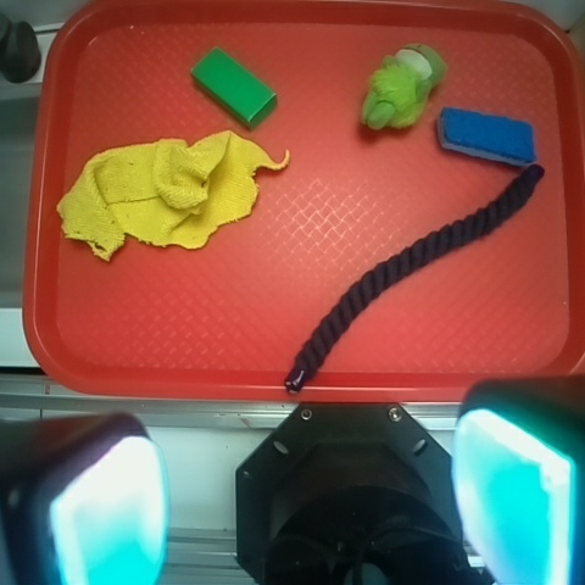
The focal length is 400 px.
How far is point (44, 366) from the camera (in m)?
0.26
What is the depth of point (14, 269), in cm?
28.3
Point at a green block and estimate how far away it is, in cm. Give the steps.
Position in the image: (235, 87)
Opposite edges: (201, 60), (268, 115)
Apparent size = sqrt((268 - 201)^2 + (115 - 60)^2) = 87 px
Actual size ≈ 6.3 cm
Distance from the camera = focal length * actual size / apparent size = 400 * 6.3 / 87 = 29.0 cm
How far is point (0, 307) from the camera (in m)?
0.28
